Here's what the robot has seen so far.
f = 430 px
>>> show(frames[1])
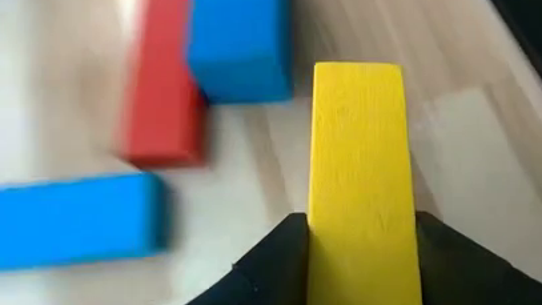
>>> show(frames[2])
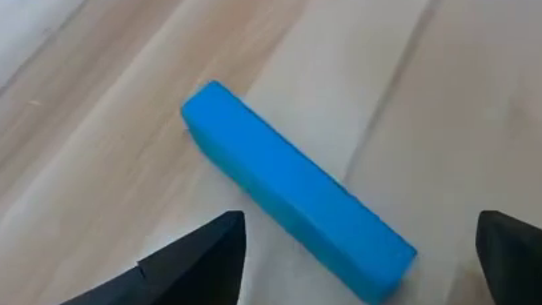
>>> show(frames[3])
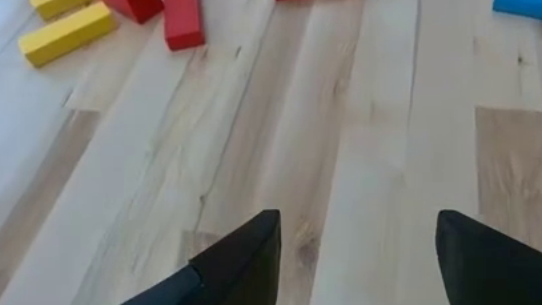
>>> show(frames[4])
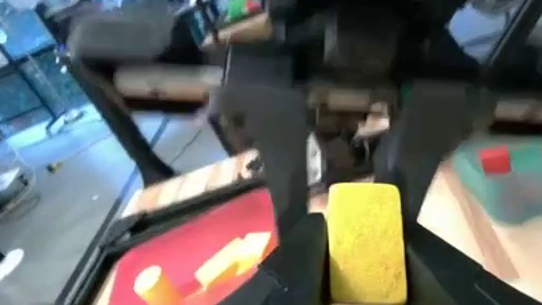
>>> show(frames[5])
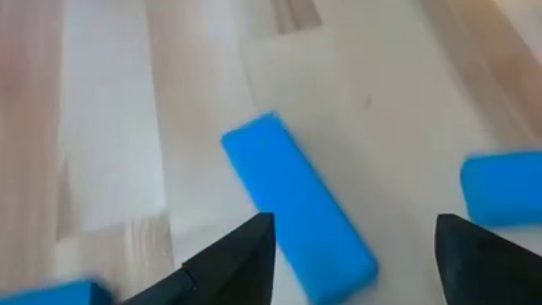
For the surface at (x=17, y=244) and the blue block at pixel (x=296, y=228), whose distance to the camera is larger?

The surface at (x=17, y=244)

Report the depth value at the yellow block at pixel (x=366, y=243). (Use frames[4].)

8.3 cm

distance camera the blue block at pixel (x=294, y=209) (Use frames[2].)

11.0 cm

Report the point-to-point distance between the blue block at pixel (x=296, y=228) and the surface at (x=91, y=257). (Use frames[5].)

8.0 cm

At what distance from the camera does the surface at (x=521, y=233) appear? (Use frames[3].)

22.4 cm

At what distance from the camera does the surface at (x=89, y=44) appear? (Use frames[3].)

38.7 cm

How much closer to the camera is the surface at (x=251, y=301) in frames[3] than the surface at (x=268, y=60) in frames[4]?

6.9 cm

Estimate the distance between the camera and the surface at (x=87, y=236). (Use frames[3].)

27.4 cm

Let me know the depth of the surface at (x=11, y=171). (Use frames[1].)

16.2 cm

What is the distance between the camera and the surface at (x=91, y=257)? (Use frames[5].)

16.9 cm

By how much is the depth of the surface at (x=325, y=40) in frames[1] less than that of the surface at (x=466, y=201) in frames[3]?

7.8 cm

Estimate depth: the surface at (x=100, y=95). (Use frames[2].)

15.5 cm

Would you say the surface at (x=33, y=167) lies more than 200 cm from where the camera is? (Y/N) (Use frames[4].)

Y

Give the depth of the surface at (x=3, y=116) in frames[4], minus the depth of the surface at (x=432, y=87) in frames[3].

370.8 cm

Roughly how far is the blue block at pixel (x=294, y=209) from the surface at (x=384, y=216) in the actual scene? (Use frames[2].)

3.6 cm

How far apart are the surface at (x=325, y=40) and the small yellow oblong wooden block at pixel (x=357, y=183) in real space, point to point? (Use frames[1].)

7.9 cm

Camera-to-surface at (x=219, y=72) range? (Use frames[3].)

34.0 cm

